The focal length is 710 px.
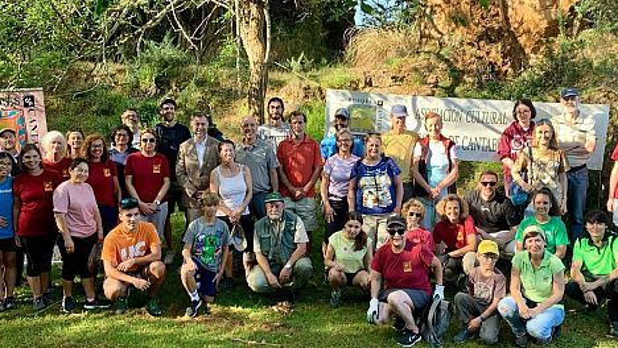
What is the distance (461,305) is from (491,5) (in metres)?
6.34

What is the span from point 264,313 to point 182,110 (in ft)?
21.1

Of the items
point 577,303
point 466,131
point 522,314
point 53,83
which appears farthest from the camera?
point 53,83

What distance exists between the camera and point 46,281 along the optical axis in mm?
6879

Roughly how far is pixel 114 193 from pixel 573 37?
283 inches

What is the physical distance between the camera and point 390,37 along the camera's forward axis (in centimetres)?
1213

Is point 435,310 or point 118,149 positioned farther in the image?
point 118,149

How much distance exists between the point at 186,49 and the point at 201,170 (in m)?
7.21

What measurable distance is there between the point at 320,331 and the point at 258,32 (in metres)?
4.62

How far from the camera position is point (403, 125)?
24.2ft

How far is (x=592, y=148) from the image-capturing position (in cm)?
734

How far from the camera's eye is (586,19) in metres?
10.6

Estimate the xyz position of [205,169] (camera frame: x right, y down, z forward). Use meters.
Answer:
(-1.04, -0.05, 7.18)

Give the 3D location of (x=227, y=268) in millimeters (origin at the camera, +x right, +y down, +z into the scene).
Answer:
(-833, 969, 7326)

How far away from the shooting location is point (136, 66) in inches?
510

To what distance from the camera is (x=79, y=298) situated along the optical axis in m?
7.09

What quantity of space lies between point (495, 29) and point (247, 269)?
20.2 ft

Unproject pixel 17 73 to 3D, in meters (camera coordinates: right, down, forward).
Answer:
(-3.43, -1.19, 8.45)

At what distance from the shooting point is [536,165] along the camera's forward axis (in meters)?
6.97

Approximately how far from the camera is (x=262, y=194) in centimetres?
734

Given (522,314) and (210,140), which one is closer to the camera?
(522,314)

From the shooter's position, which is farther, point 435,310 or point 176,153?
point 176,153

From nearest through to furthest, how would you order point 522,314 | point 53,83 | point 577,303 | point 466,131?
point 522,314 → point 577,303 → point 466,131 → point 53,83
